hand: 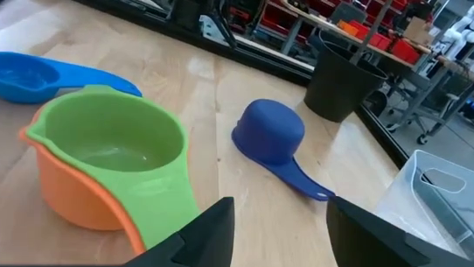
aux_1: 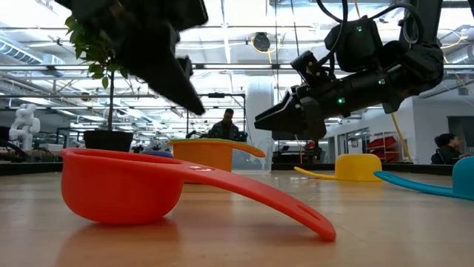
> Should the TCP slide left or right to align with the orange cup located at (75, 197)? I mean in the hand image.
left
